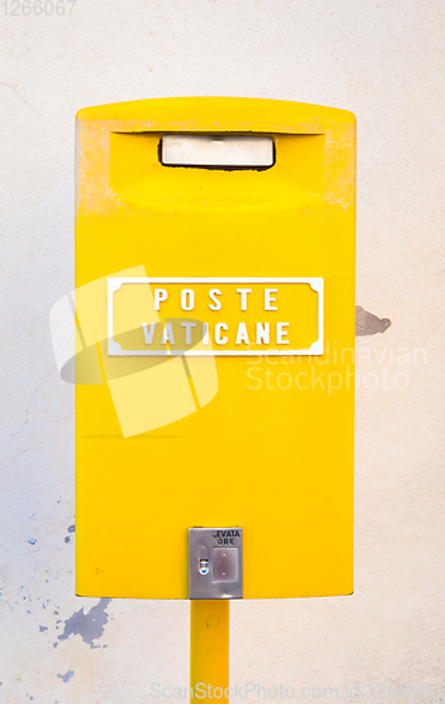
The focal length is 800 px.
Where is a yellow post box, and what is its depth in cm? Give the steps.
Location: (214, 347)
Edges: (214, 596), (218, 97)
Size in the image = sqrt((218 - 214)**2 + (596 - 97)**2) = 499 px
Actual size ~ 53.0 cm
Distance from the camera = focal length * actual size / size in the image = 800 * 53.0 / 499 = 85.0 cm
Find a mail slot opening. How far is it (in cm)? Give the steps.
Location: (217, 151)
Edges: (159, 149), (273, 152)
Size in the image = sqrt((273 - 159)**2 + (152 - 149)**2) = 114 px
Actual size ~ 12.1 cm
Distance from the camera = focal length * actual size / size in the image = 800 * 12.1 / 114 = 84.9 cm
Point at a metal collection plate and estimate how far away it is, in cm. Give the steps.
Location: (216, 563)
Edges: (214, 597), (216, 528)
Size in the image = sqrt((216 - 214)**2 + (597 - 528)**2) = 69 px
Actual size ~ 7.3 cm
Distance from the camera = focal length * actual size / size in the image = 800 * 7.3 / 69 = 84.6 cm
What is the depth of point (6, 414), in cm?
123.5
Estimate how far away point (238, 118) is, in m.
0.829
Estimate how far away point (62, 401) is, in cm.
123.8
